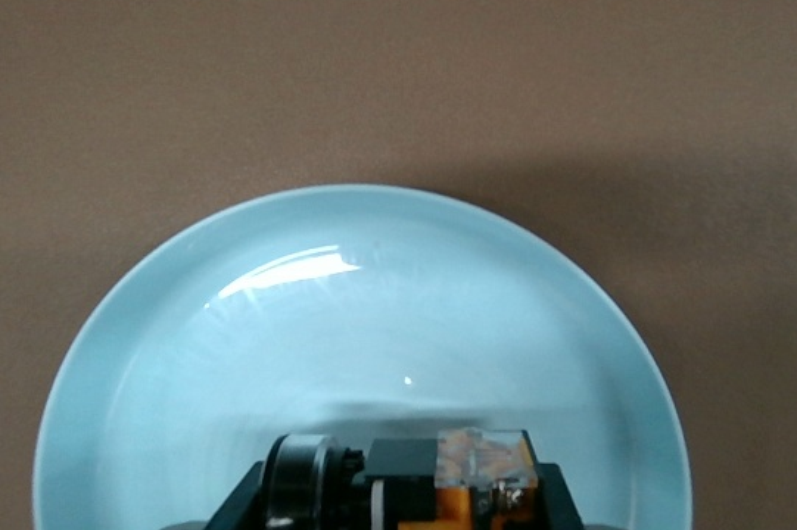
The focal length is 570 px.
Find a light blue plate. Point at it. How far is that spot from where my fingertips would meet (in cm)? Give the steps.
Where the fingertips would meet: pixel (404, 506), depth ≈ 16.4 cm
Light blue plate: pixel (358, 314), depth ≈ 16.2 cm
Ahead = object depth − fingertip depth = 16.2 − 16.4 = -0.2 cm
Right of the fingertips ≈ -1.3 cm
Down from the fingertips ≈ -5.5 cm
Total distance = √(ahead² + right² + down²) = √((-0.2)² + (-1.3)² + (-5.5)²) = 5.7 cm
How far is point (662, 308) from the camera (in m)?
0.169
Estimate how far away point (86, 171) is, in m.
0.168
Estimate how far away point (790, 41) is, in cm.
16.1
